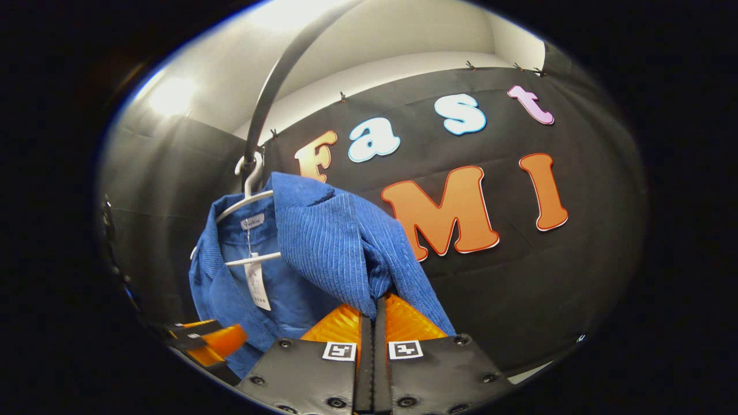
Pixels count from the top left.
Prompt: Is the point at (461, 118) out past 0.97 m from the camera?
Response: Nope

